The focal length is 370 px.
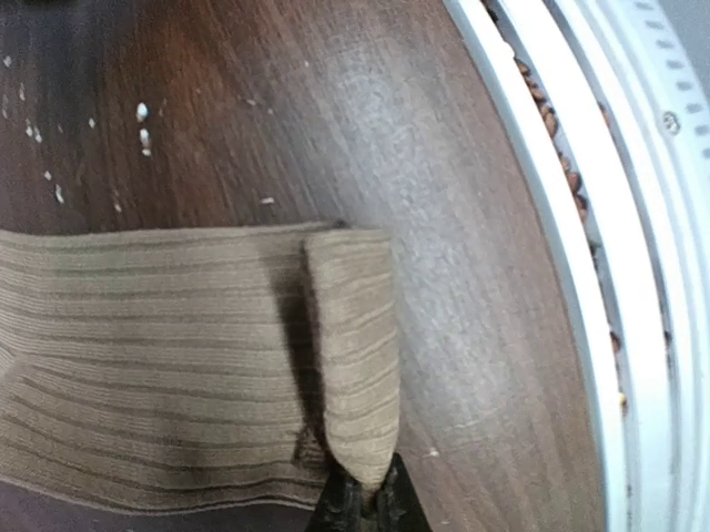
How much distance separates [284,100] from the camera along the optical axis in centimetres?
9.4

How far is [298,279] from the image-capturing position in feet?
0.295

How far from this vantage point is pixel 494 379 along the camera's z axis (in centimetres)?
10.3

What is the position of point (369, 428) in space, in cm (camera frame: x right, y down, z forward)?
(0.1, 3.5, 8.1)

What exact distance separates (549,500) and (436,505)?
0.150 ft

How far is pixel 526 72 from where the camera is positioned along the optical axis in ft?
0.345

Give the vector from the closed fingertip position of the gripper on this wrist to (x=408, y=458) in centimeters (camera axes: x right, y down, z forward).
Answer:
(1.2, 0.0, 0.6)

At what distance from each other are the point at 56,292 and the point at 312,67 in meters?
0.098

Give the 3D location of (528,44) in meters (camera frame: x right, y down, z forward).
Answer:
(0.058, -0.082, 0.105)

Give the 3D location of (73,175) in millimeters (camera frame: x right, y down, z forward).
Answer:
(-86, -30, 85)

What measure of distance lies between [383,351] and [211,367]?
0.141 feet

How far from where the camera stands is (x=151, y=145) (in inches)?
3.50

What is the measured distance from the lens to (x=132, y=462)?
0.271 feet

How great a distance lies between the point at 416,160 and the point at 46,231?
0.113m

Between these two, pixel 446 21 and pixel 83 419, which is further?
pixel 446 21

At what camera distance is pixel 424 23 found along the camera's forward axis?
10.0cm

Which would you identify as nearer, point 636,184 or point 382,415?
point 382,415

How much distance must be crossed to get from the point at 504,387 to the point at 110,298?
11.5 cm

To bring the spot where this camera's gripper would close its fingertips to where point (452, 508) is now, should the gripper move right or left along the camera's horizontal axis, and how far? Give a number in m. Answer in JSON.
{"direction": "right", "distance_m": 0.027}

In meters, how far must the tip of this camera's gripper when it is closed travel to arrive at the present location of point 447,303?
0.051

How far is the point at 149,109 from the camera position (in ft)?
0.290

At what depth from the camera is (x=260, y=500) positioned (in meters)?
0.089

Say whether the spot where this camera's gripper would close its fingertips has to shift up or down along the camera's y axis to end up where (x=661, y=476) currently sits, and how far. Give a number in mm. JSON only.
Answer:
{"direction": "down", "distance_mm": 37}

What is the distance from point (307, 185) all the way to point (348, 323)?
0.038 m
